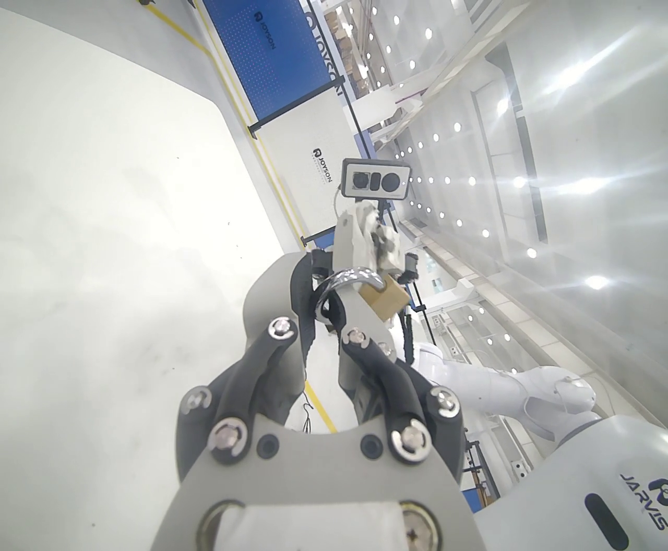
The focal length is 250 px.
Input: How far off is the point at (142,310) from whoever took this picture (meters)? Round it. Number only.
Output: 0.25
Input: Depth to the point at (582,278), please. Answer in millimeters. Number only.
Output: 3553
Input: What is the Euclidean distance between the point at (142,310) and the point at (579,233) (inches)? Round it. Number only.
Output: 194
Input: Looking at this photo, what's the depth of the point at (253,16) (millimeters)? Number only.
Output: 2200
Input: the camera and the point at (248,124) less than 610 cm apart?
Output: Yep
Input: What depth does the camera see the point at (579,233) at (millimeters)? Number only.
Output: 3312
